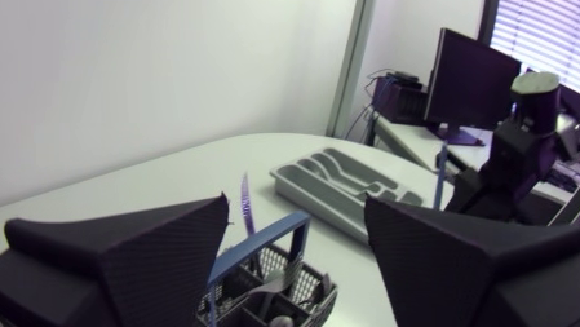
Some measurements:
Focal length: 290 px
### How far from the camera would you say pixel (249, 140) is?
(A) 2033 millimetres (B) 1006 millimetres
(B)

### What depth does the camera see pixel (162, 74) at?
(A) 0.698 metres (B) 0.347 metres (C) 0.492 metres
(A)

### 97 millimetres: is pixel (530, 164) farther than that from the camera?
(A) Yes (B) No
(A)

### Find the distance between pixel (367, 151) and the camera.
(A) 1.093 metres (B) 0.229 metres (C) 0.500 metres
(A)

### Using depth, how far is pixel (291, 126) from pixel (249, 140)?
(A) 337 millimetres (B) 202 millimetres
(A)

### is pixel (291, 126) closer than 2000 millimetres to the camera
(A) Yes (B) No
(A)

